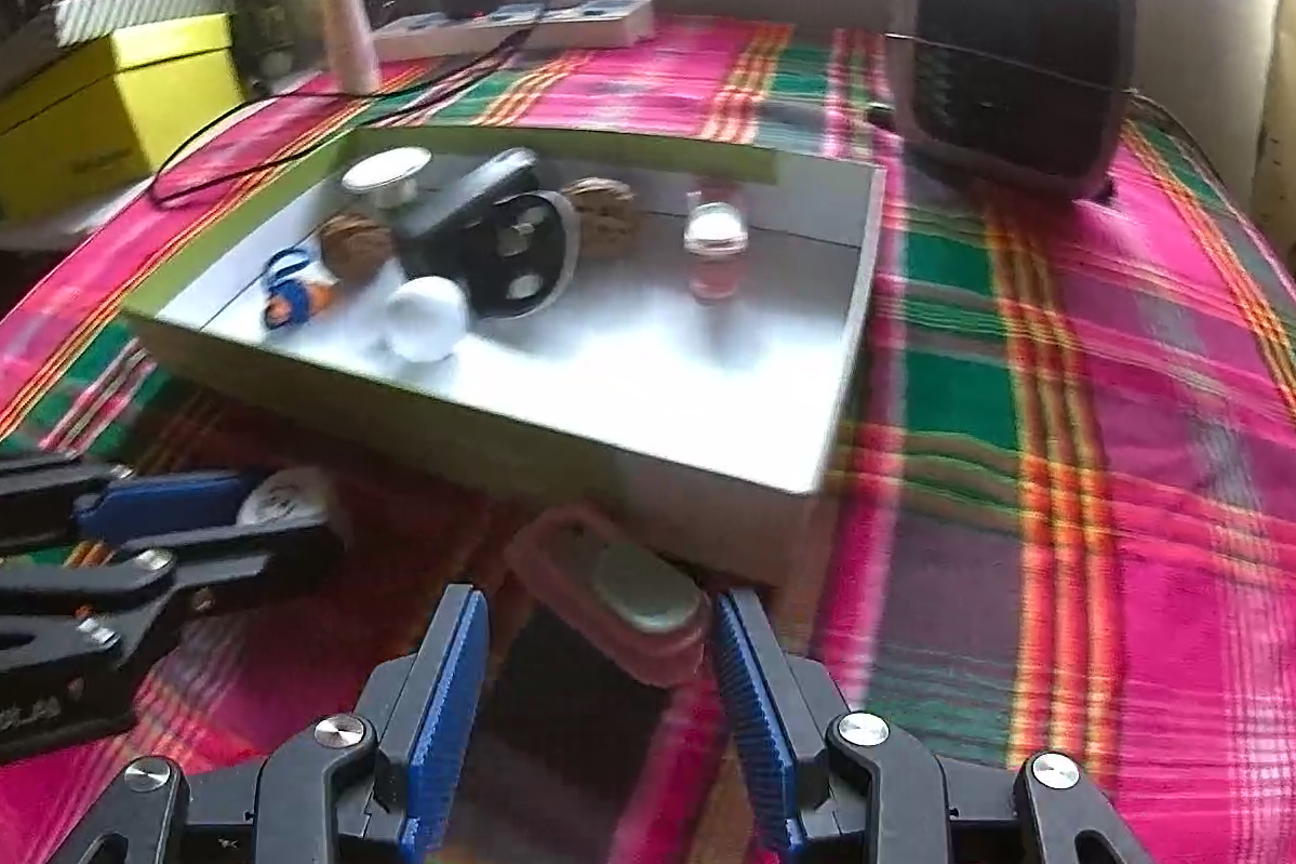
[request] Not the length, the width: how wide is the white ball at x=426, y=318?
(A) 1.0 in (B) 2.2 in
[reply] A
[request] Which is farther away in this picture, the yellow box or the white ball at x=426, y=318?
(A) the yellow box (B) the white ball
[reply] A
